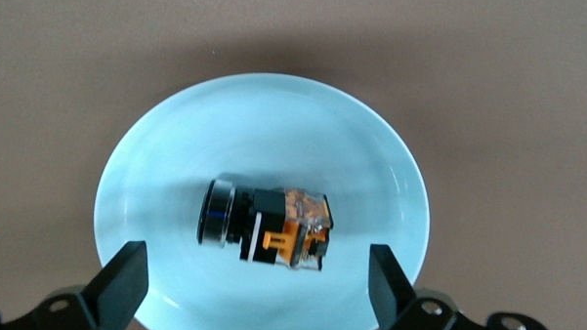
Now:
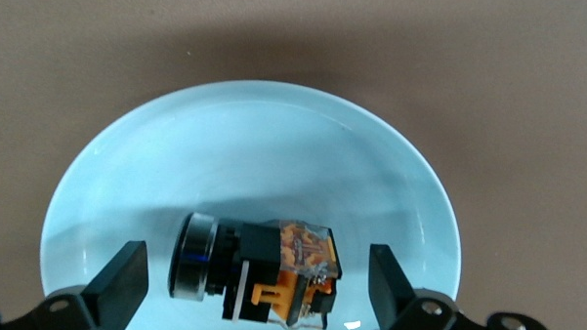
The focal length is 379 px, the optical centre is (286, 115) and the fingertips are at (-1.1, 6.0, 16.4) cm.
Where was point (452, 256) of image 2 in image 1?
[422, 218]
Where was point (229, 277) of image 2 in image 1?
[245, 226]
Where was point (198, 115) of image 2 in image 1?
[220, 101]
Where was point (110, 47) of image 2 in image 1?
[151, 47]
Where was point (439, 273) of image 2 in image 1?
[412, 232]
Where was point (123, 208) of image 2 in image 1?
[158, 178]
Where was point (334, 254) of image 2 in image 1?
[328, 211]
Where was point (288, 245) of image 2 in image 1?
[291, 205]
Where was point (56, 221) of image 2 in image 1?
[106, 187]
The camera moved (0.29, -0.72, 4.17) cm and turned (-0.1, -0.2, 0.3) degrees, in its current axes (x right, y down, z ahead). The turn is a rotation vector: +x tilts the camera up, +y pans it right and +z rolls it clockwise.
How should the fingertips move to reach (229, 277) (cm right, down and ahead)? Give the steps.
In image 1: (245, 226)
Lens distortion: small
Corrected for the turn = (245, 226) rotated by (0.1, 0.2, -0.3) degrees = (247, 225)
Parallax in y = 225 - 277 = -52 px
Pixels from centre = 225 - 115 = 110 px
Depth = (focal length × move down - pixels from centre × move ahead) / parallax = (379 × (-0.72) - 110 × 4.17) / (-52) = (-272.88 - 458.7) / (-52) = -731.58 / (-52) = 14.1 cm
Right of the camera = (x - centre x) × depth / focal length = (229 - 286) × 14.1 / 379 = -2.1 cm
Down from the camera = (y - centre y) × depth / focal length = (277 - 115) × 14.1 / 379 = 6.0 cm
Offset = (right, down, depth) - fingertips = (-2.1, 6.0, 14.1) - (-1.1, 6.0, 16.4) = (-1.0, 0.0, -2.3) cm
If I closed now, would that point be between the fingertips? yes
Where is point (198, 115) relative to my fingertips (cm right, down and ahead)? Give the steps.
In image 1: (220, 101)
Lens distortion: small
Corrected for the turn = (220, 101) rotated by (0.1, 0.2, -0.3) degrees = (221, 101)
Parallax in x = 221 - 198 = 23 px
Pixels from centre = 221 - 286 = -65 px
Depth = (focal length × move right - pixels from centre × move ahead) / parallax = (379 × 0.29 - (-65) × 4.17) / 23 = (109.91 - (-271.05)) / 23 = 380.96 / 23 = 16.6 cm
Right of the camera = (x - centre x) × depth / focal length = (198 - 286) × 16.6 / 379 = -3.9 cm
Down from the camera = (y - centre y) × depth / focal length = (115 - 115) × 16.6 / 379 = 0.0 cm
Offset = (right, down, depth) - fingertips = (-3.9, 0.0, 16.6) - (-1.1, 6.0, 16.4) = (-2.8, -6.0, 0.2) cm
If I closed now, would that point be between the fingertips? no
